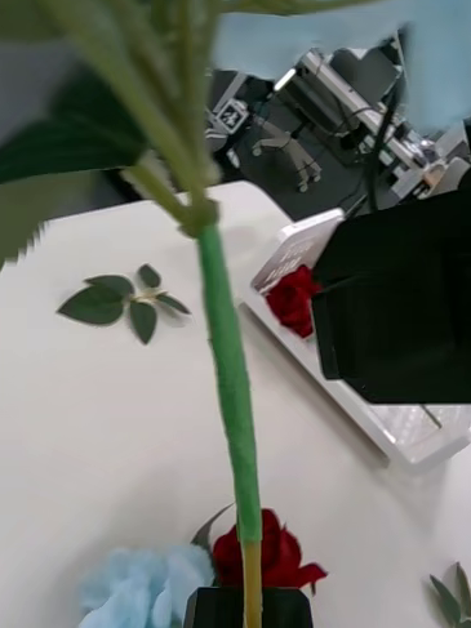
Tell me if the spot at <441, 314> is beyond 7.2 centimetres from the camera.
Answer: yes
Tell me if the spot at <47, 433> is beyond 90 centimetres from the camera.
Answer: no
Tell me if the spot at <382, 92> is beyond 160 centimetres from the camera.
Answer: yes
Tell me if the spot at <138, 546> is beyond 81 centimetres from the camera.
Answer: no
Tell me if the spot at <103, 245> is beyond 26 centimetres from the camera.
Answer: yes
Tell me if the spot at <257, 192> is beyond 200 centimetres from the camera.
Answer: no
